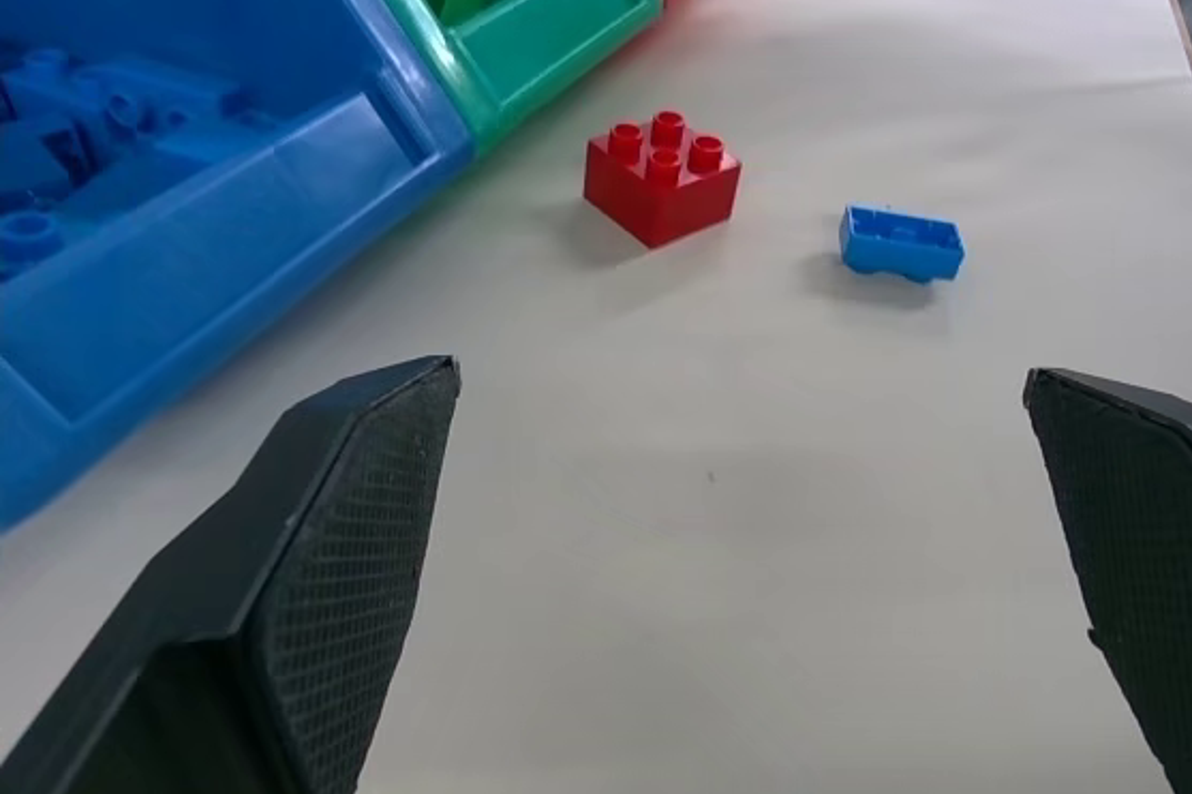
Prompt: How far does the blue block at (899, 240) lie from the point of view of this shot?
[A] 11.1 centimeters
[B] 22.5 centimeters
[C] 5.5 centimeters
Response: B

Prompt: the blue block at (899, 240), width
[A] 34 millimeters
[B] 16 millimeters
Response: B

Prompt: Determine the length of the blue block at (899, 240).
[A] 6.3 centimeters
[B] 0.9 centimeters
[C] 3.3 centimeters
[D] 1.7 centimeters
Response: C

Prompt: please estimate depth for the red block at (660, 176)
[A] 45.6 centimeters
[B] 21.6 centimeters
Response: B

